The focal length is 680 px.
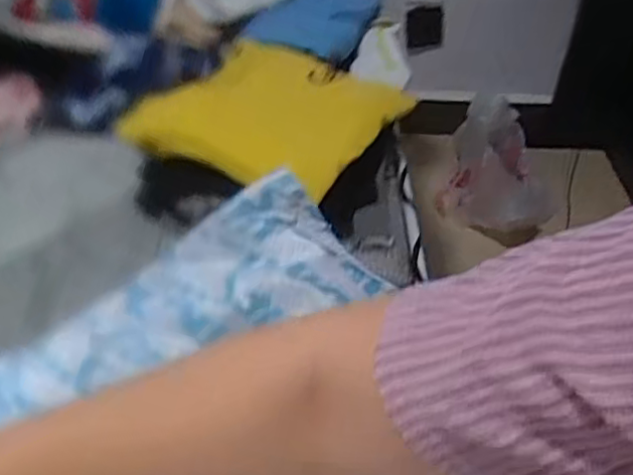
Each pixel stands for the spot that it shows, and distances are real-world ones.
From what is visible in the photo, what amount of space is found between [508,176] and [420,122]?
0.310m

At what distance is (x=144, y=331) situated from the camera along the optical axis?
547 millimetres

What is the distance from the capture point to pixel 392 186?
0.762 meters

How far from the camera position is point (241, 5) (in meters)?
1.592

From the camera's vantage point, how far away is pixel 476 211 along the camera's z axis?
1.512 metres

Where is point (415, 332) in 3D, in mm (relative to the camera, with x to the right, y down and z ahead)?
(48, 47, 333)

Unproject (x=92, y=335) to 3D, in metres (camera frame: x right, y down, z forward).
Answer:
(-0.184, 0.080, 0.541)

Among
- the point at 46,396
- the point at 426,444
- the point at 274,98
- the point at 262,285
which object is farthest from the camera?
the point at 274,98

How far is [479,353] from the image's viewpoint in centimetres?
30.1

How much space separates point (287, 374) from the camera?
0.358 metres

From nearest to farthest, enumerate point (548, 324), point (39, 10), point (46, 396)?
1. point (548, 324)
2. point (46, 396)
3. point (39, 10)

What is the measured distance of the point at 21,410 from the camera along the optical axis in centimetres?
49.6

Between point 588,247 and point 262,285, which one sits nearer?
point 588,247

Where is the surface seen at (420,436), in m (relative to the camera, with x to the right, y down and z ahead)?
(0.050, 0.096, 0.324)

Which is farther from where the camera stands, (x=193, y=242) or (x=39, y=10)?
(x=39, y=10)

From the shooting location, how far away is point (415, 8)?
1404 mm

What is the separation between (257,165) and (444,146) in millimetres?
775

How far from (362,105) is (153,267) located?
0.355m

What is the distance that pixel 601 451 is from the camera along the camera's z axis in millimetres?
288

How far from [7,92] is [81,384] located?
1.593 feet

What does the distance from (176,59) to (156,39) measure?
42mm

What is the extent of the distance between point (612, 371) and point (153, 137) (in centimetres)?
72.7

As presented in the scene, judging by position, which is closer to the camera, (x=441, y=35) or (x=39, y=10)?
(x=39, y=10)
